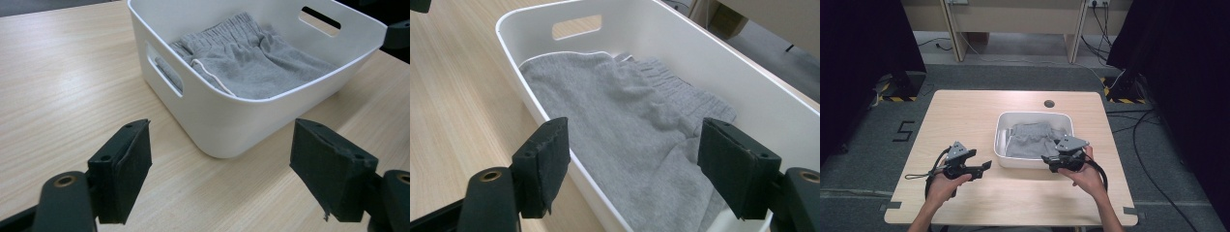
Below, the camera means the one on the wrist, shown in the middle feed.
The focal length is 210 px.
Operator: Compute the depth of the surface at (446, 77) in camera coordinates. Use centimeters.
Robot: 25.5 cm
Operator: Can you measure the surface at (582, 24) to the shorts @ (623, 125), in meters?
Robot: 0.239 m
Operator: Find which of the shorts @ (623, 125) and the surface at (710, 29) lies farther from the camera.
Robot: The surface at (710, 29)
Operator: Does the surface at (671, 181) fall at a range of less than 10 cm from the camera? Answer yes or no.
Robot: No
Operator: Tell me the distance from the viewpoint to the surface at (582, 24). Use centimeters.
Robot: 37.5 cm
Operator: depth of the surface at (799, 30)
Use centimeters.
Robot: 125.2 cm
